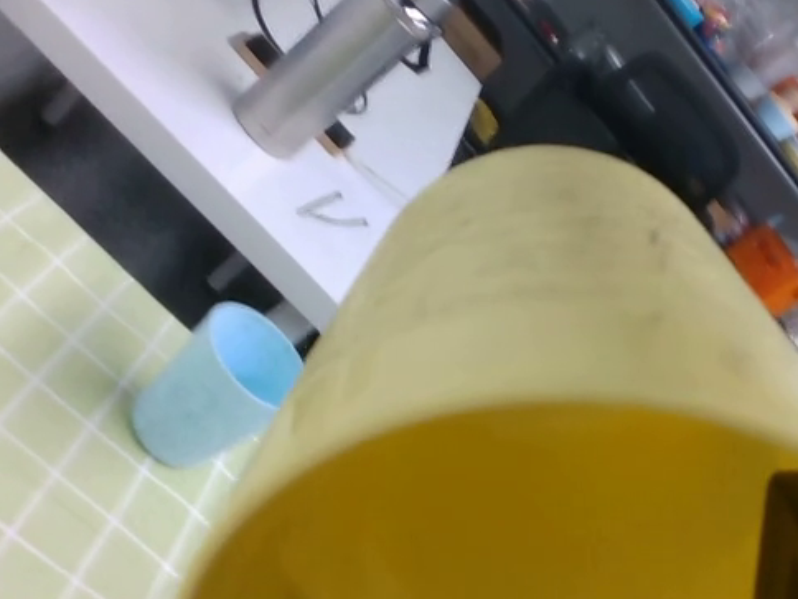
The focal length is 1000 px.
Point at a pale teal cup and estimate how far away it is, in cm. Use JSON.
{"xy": [220, 383], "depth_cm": 73.4}
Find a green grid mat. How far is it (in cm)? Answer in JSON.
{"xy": [4, 433], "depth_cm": 66.4}
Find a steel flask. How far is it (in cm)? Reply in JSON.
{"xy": [342, 51], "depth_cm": 110.8}
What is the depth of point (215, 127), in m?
1.113
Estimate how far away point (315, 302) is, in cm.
107.1
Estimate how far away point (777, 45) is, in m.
2.961
